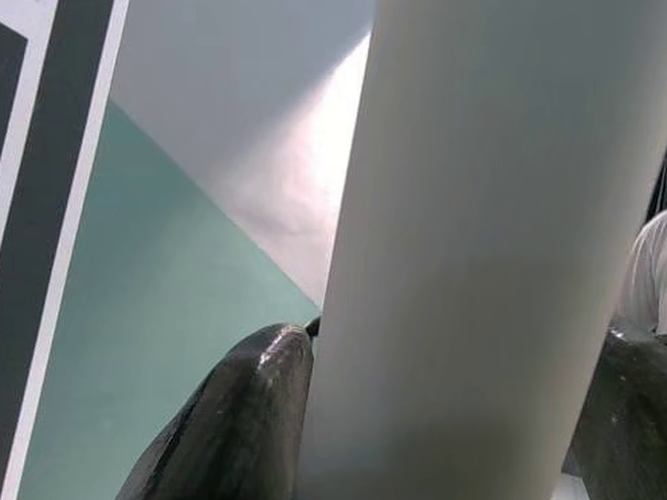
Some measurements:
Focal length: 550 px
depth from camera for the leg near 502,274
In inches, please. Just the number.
2.3
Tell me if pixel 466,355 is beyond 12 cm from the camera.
No.
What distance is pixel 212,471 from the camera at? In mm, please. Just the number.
58
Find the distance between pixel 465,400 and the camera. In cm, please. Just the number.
6.2
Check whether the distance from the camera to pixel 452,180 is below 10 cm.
Yes.
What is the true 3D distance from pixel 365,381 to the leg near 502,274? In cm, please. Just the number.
2.0
